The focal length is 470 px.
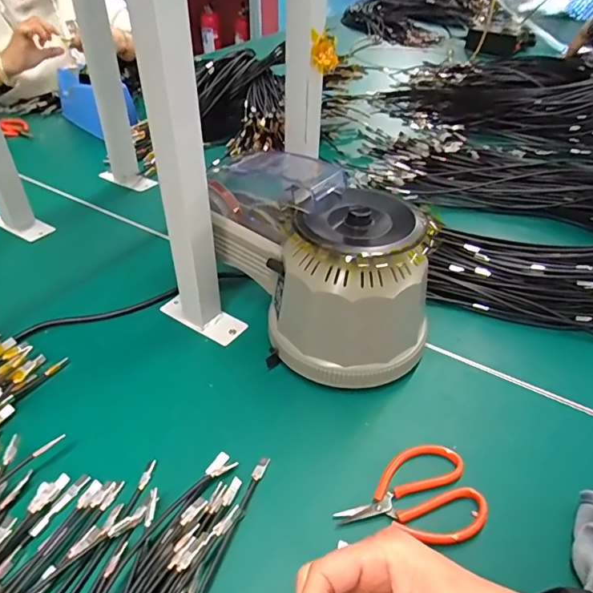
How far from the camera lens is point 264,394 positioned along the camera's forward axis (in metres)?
0.45

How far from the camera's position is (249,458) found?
1.272ft

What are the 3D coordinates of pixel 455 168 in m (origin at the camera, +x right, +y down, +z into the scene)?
(0.267, -0.214, 0.787)

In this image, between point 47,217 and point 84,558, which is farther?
point 47,217

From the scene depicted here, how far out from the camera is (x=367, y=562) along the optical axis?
22.9 cm

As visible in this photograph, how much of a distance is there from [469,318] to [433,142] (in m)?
0.44

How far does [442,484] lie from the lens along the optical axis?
1.233 feet

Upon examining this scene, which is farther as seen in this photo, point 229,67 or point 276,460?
point 229,67

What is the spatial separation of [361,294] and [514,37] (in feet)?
4.99

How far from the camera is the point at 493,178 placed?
0.76 metres

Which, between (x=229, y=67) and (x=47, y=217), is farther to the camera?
(x=229, y=67)

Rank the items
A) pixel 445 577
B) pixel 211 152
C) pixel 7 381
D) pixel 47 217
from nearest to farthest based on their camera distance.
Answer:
pixel 445 577, pixel 7 381, pixel 47 217, pixel 211 152

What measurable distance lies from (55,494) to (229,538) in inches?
5.51

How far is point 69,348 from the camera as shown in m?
0.48

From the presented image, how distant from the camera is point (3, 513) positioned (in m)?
0.35

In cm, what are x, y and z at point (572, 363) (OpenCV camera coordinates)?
(29.9, 7.3, 50.2)

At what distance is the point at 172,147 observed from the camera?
1.261 ft

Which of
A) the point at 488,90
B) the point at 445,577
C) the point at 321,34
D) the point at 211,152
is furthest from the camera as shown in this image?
the point at 488,90

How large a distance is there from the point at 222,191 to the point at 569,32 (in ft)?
5.18

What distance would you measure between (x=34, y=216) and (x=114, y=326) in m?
0.27

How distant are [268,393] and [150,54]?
0.29m

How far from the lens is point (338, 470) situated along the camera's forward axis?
38.5 cm

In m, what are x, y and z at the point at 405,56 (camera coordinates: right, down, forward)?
(0.329, -0.726, 1.434)
